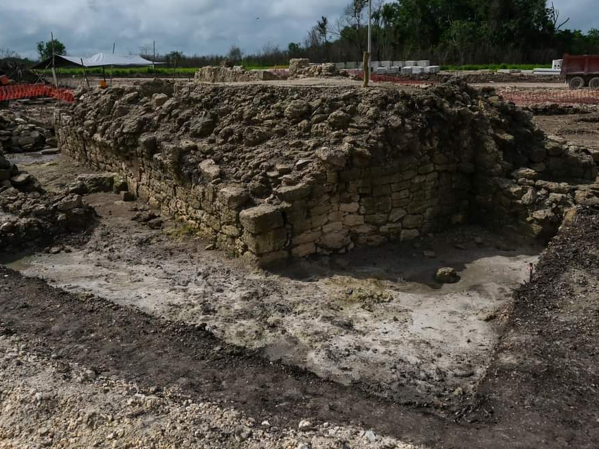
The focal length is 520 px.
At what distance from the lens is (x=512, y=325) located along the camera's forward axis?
5.83 meters

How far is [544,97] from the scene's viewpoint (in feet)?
70.8

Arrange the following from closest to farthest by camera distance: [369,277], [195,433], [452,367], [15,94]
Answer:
[195,433] → [452,367] → [369,277] → [15,94]

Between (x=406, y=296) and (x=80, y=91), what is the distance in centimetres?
1393

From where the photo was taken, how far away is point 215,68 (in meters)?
15.3

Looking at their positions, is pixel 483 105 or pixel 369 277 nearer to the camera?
pixel 369 277

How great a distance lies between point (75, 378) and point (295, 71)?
10.8 metres

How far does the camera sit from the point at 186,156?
29.6 ft

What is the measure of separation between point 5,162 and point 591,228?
39.9 feet

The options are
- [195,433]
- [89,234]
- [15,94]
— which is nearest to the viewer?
[195,433]

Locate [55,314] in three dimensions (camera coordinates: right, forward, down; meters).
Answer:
(-2.90, 6.18, 1.07)

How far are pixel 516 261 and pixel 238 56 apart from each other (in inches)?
1531

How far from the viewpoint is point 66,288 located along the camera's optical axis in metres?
7.07

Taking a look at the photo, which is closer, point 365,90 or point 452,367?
point 452,367

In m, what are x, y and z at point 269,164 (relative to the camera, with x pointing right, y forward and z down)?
(-0.46, 8.04, -0.93)

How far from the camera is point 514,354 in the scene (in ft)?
17.3

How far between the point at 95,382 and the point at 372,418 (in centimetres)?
249

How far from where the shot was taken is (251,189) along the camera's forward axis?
783cm

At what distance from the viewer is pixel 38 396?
4.49 metres

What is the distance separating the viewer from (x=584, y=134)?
1505 cm

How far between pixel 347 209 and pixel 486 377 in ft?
11.5

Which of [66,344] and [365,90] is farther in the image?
[365,90]

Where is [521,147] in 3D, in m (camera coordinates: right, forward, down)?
(4.11, 9.64, -1.43)
